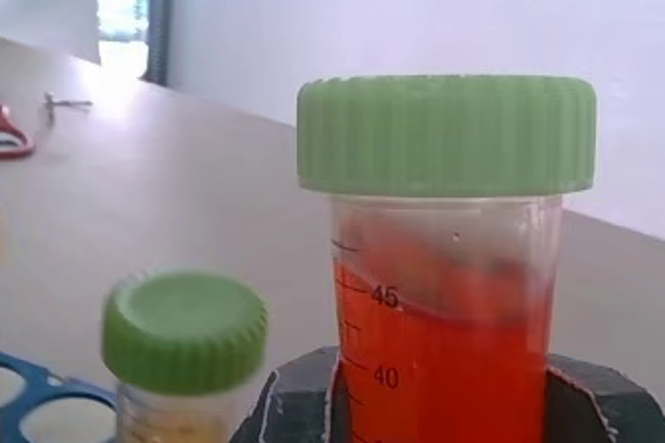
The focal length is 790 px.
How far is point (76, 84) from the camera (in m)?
0.690
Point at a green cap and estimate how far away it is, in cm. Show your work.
Position in the image: (458, 135)
Opposite edges: (297, 136), (594, 136)
Size in the image = 594 - 297 = 297 px
Actual size ≈ 3.1 cm
Distance = focal length * actual size / size in the image = 790 * 3.1 / 297 = 8.2 cm
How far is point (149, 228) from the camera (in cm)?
46.0
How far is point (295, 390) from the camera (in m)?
0.083
